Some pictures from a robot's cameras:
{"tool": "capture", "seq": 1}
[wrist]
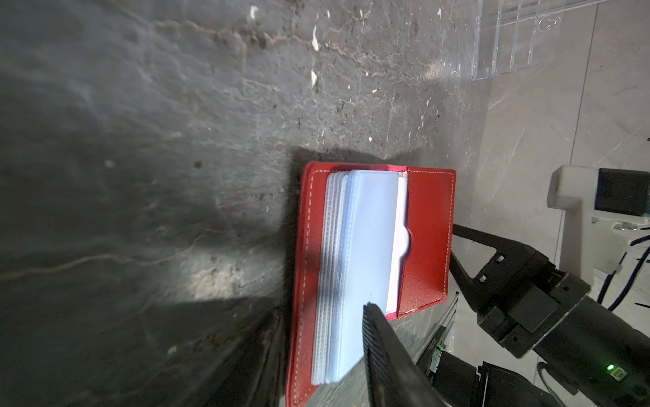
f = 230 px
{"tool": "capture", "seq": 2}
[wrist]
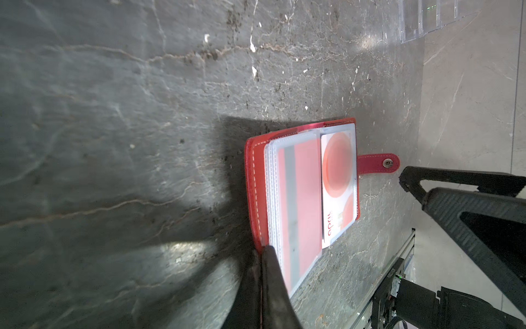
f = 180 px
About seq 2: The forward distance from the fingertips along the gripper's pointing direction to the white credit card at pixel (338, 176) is 2.7 inches.
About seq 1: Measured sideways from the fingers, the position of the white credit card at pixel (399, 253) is 1.9 inches to the right.
